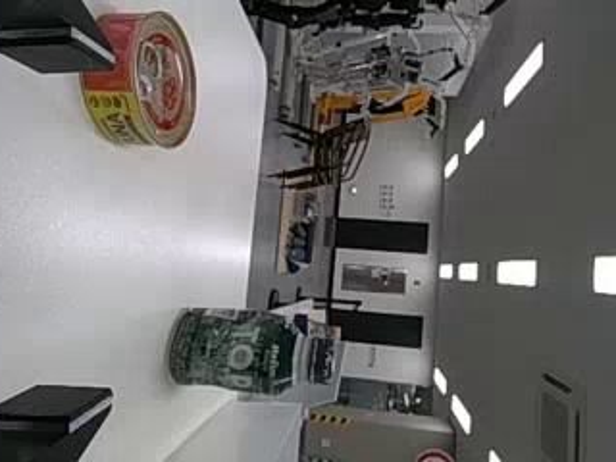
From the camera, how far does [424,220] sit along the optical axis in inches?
397.08

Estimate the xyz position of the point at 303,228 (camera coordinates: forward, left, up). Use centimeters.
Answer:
(516.6, 5.6, 3.6)

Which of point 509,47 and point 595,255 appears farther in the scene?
point 509,47

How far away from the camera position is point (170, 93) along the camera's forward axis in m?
0.257

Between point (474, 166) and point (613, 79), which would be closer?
point (613, 79)

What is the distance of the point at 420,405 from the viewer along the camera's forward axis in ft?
32.499

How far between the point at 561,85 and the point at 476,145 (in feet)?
11.345

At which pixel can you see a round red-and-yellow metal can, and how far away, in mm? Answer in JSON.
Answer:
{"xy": [126, 81], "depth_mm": 215}

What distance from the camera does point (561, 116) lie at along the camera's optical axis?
4123mm

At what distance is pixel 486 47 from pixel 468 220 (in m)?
3.208

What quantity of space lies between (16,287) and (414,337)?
1056.7cm

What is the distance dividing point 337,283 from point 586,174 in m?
7.367

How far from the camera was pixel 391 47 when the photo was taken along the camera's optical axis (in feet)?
11.634

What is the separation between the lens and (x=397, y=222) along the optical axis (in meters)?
10.233

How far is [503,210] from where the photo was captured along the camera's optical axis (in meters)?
5.732

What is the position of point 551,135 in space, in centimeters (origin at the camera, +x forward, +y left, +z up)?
(429.4, -256.5, 100.6)

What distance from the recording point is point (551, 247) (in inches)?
160.83
